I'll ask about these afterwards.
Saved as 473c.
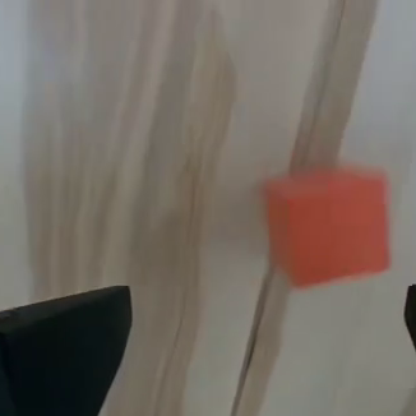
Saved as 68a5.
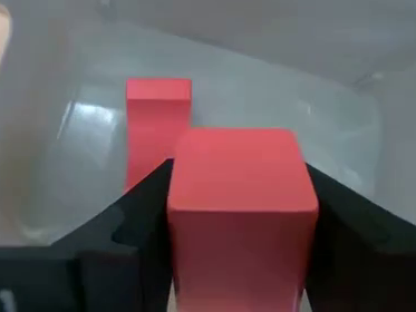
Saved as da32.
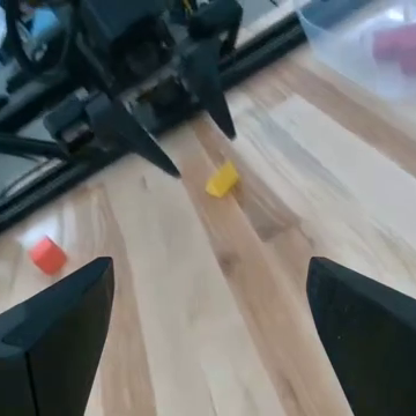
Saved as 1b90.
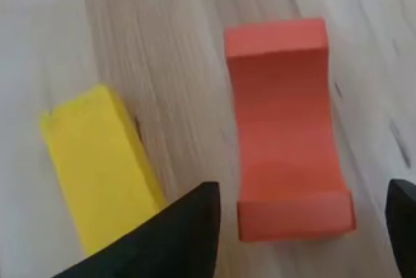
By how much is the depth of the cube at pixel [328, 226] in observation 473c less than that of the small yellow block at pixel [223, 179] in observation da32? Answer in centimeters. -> 24.7
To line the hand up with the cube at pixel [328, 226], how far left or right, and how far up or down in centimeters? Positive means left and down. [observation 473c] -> (-2.4, -0.8)
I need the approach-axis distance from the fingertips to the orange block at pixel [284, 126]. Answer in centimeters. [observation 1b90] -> 2.8
